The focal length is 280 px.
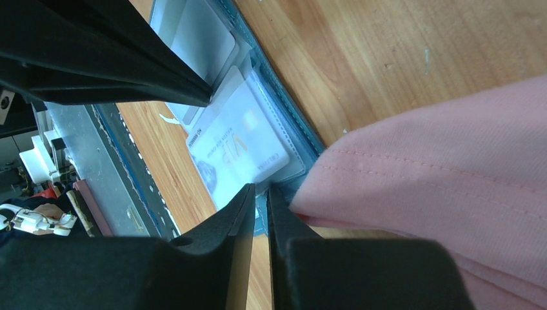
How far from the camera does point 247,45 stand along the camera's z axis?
0.425 feet

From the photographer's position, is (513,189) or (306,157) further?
(306,157)

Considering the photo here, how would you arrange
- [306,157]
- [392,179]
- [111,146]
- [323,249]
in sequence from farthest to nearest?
[111,146]
[306,157]
[392,179]
[323,249]

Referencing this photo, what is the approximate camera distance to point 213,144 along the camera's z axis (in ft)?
0.545

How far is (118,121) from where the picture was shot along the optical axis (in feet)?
1.088

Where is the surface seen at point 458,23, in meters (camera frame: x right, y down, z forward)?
(0.052, -0.036, 0.076)

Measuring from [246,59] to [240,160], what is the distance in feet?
0.173

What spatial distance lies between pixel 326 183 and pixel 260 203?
60mm

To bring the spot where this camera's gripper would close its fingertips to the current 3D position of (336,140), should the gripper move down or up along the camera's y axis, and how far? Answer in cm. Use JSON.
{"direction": "up", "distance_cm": 2.5}

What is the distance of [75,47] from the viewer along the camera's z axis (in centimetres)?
9.3

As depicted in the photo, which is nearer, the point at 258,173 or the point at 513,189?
the point at 513,189

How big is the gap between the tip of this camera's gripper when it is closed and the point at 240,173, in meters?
0.015

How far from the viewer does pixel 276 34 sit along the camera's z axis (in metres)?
0.122

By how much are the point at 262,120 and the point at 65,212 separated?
102.4cm

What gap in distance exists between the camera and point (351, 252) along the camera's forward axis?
0.032 meters

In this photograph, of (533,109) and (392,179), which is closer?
(533,109)

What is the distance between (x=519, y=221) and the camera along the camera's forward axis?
7.2 centimetres

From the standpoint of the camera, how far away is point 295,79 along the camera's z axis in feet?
0.405

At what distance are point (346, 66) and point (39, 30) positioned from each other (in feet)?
0.330

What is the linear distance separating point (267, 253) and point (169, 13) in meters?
0.163

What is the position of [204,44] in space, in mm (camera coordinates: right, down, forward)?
(-35, -57, 145)

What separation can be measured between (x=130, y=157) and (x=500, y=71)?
363mm

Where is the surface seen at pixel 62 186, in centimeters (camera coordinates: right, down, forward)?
(-72.2, 11.4, 95.1)

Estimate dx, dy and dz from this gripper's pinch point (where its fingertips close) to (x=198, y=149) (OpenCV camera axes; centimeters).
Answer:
(-4.2, -2.2, 3.3)

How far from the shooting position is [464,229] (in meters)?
0.084

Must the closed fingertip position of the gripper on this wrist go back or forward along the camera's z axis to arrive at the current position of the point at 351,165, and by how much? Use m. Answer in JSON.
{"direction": "back", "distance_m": 0.046}

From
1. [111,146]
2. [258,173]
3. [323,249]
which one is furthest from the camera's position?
[111,146]
